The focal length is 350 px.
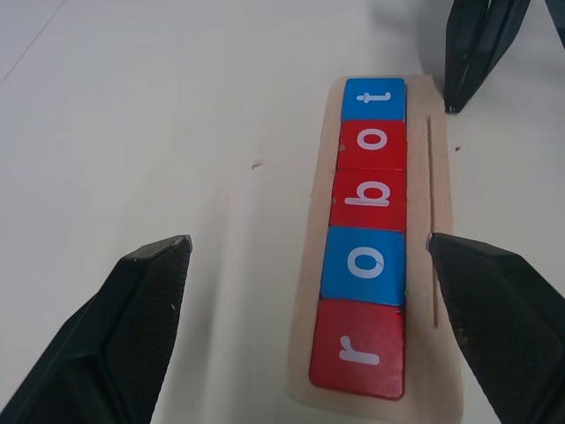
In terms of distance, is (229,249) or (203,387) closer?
(203,387)

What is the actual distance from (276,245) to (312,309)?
0.035 meters

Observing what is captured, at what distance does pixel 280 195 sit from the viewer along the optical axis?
161 millimetres

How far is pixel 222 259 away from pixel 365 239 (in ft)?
0.202

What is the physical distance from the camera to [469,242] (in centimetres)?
9.1

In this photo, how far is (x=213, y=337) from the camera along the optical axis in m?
0.133

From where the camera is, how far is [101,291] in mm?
68

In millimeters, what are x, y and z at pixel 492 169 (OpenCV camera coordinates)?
(91, -20, 149)

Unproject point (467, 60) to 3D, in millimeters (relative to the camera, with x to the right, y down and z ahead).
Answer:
(83, -69, 153)

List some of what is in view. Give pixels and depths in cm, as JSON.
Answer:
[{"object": "tray", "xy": [441, 177], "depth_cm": 14.6}]

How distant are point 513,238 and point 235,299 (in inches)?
4.36

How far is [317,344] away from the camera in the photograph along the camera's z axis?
114 mm

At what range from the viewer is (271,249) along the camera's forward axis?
0.484 ft

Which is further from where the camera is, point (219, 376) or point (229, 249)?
point (229, 249)

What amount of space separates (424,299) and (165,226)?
0.116 m

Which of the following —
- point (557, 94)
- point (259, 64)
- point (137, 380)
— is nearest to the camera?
point (137, 380)

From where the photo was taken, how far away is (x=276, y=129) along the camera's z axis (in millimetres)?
184

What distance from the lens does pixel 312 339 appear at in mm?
118
